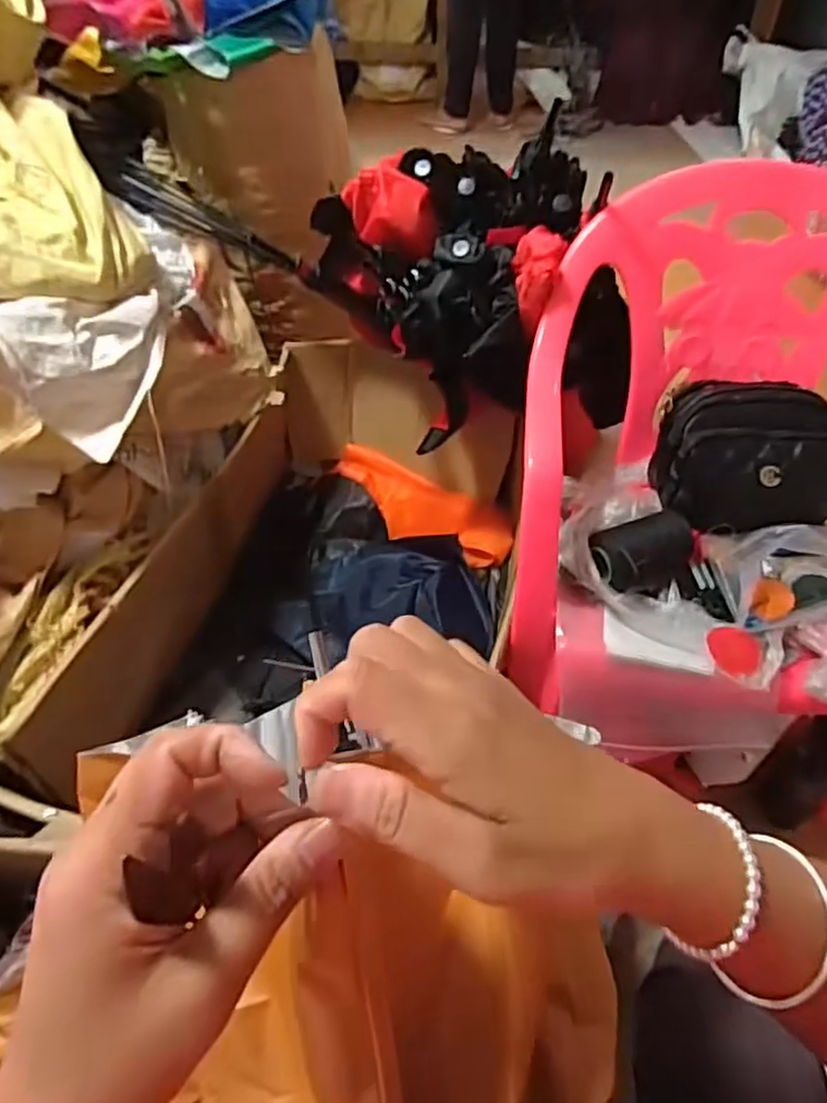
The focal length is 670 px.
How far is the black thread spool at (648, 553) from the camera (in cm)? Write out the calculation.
Endpoints: (589, 553), (695, 553)
Real size ≈ 11.6 cm
Size in pixels = 695 - 589 = 106 px
Distance from the camera = focal length * real size / size in pixels = 670 * 11.6 / 106 = 73.3 cm
